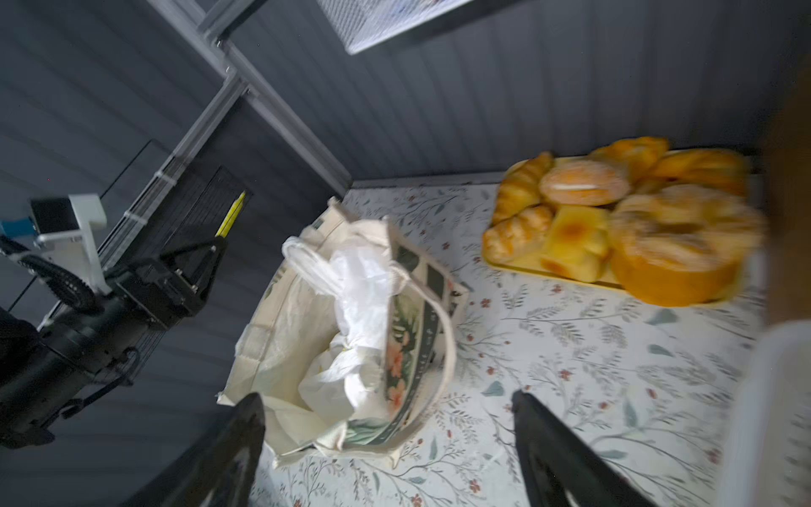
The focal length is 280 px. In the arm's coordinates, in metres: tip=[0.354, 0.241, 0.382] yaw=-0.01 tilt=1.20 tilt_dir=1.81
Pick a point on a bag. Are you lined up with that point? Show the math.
Bag: pixel (291, 330)
Where the gripper would land if lowered vertically: (547, 460)
Gap right in the image ≈ -0.265 m
Gap up in the image ≈ 0.143 m
Image right, in the arm's axes = (cos(yaw), sin(yaw)) = (cos(-0.01), sin(-0.01)) = (1.000, -0.010)
Image up, in the arm's axes = (-sin(yaw), cos(yaw)) = (0.010, 1.000)
Move = gap right × image right + gap up × image up = -0.265 × (1.000, -0.010) + 0.143 × (0.010, 1.000) = (-0.264, 0.146) m
Goal = tip + move = (0.354, 0.241) + (-0.264, 0.146) = (0.090, 0.387) m
Distance to move = √((-0.264)² + 0.146²) = 0.302 m
Lined up (within 0.02 m)? 0.302 ≥ 0.02, so no
